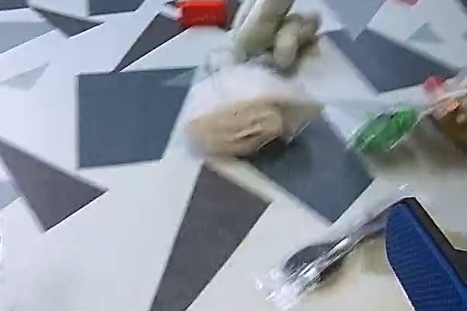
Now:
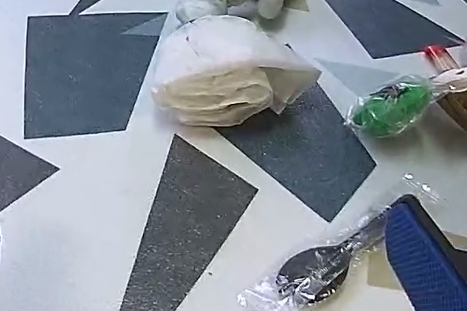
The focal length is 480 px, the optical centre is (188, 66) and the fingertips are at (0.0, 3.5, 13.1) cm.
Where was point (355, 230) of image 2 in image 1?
[352, 228]
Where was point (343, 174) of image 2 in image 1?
[344, 187]
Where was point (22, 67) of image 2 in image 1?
[73, 114]
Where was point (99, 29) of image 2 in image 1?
[140, 82]
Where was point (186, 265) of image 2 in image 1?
[210, 260]
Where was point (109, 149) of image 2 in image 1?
[148, 174]
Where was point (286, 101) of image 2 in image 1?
[295, 131]
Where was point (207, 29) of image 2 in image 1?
[229, 76]
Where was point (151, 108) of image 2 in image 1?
[184, 142]
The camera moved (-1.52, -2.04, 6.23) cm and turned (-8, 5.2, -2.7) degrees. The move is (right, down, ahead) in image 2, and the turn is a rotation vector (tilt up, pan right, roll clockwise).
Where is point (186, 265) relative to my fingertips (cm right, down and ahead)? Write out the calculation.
Match in image 1: (210, 260)
Lens distortion: large, but it mostly cancels out here
Corrected for the turn = (210, 260) rotated by (8, -5.2, 2.7) degrees = (159, 186)
Disparity in y = 186 - 265 = -79 px
Pixels from centre = 186 - 66 = 120 px
Depth = (focal length * move down - pixels from centre * move ahead) / disparity = (480 * (-2.04) - 120 * 6.23) / (-79) = (-979.2 - 747.6) / (-79) = -1726.8 / (-79) = 21.9 cm
Right of the camera ≈ -0.1 cm
Down from the camera ≈ 9.7 cm
From the fingertips = (right, down, depth) - fingertips = (-0.1, 9.7, 21.9) - (0.0, 3.5, 13.1) = (-0.1, 6.2, 8.8) cm
Between the fingers? no
